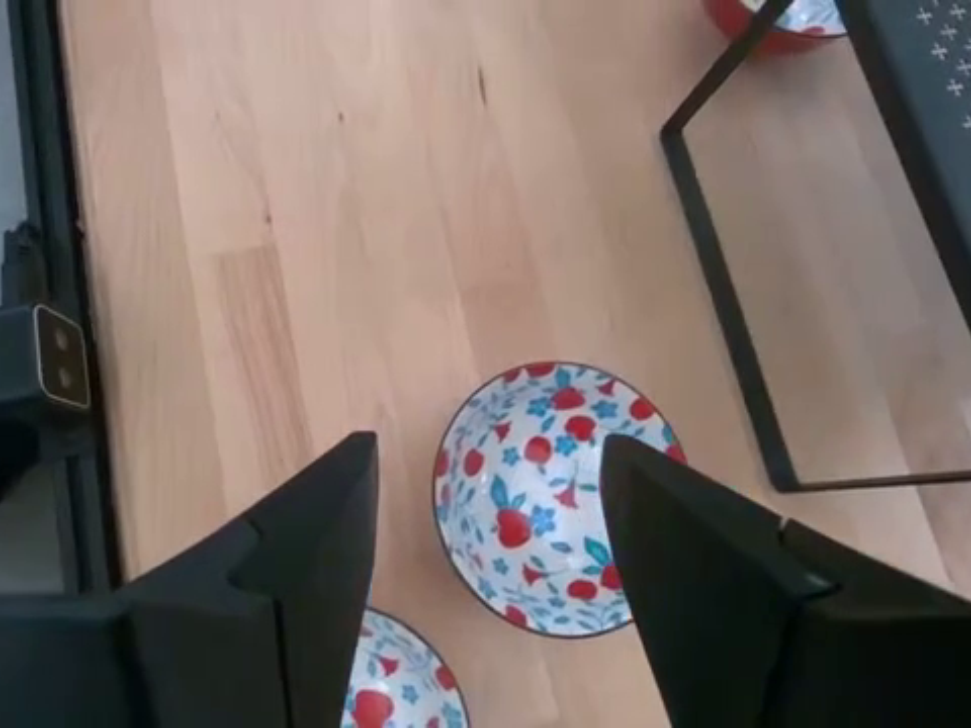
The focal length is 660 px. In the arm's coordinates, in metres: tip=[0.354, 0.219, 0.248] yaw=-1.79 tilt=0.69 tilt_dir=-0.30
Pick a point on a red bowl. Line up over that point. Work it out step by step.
Red bowl: at (804, 43)
Spot straight below the gripper: (424, 548)
Error right in the picture: about 0.225 m
Error up in the picture: about 0.290 m
Picture right, in the arm's axes = (cos(yaw), sin(yaw)) = (cos(-1.79), sin(-1.79)) = (-0.217, -0.976)
Picture up, in the arm's axes = (-sin(yaw), cos(yaw)) = (0.976, -0.217)
Move = error right * picture right + error up * picture up = 0.225 * (-0.217, -0.976) + 0.290 * (0.976, -0.217) = (0.234, -0.283) m
Goal = tip + move = (0.354, 0.219) + (0.234, -0.283) = (0.588, -0.064) m
Length of the move = sqrt(0.234^2 + (-0.283)^2) = 0.367 m
Lined up before moving (within 0.02 m)? 0.367 >= 0.02, so no
